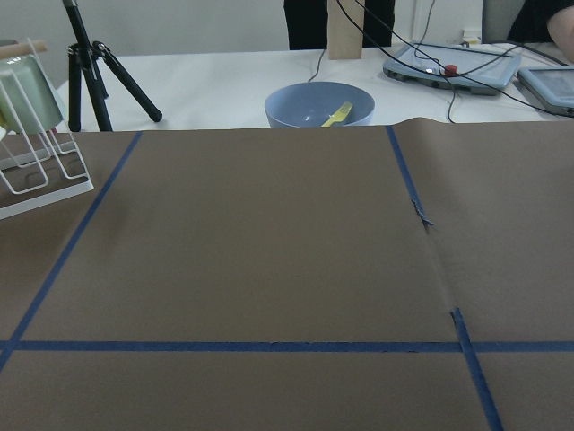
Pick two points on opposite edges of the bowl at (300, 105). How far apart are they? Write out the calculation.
Real size ~ 19.5 cm
Edges: (265, 104), (374, 104)
Apparent size = 374 - 265 = 109 px
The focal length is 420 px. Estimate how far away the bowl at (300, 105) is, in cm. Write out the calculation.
Depth = focal length * real size / apparent size = 420 * 19.5 / 109 = 75.1 cm
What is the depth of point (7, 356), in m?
0.362
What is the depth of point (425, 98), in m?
0.954
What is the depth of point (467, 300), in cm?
38.9
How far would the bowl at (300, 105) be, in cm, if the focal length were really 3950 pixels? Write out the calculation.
Depth = focal length * real size / apparent size = 3950 * 19.5 / 109 = 706.7 cm
